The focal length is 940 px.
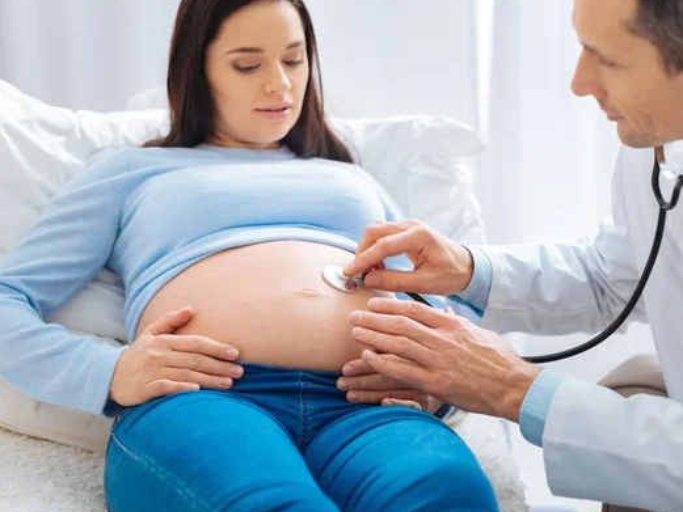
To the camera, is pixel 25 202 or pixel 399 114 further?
pixel 399 114

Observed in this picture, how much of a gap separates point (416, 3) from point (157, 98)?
689mm

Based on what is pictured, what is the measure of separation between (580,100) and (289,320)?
1.32m

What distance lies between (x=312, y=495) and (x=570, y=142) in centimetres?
154

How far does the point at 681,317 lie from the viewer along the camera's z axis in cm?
135

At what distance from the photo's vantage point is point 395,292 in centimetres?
151

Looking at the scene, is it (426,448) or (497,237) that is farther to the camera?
(497,237)

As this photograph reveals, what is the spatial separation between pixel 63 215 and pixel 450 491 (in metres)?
0.81

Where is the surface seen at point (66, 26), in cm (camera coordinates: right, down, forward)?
(-69, -58, 239)

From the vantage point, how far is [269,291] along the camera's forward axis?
1.38m

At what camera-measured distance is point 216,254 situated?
1.48 m

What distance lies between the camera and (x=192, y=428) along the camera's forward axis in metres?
1.16

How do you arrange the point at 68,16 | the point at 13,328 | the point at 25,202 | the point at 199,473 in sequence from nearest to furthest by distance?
the point at 199,473 < the point at 13,328 < the point at 25,202 < the point at 68,16

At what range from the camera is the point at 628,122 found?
1212 mm

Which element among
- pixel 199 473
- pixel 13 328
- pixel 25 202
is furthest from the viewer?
pixel 25 202

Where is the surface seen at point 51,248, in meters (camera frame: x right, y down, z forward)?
(-0.47, -0.01, 1.52)

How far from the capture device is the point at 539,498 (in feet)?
7.97

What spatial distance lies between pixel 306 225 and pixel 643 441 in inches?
26.8

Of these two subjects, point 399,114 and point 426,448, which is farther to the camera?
point 399,114

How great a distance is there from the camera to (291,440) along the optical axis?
49.9 inches

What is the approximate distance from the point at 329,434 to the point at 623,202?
62cm

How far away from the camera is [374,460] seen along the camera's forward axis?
45.6 inches

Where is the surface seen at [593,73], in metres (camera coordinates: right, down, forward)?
(0.33, -0.24, 1.23)
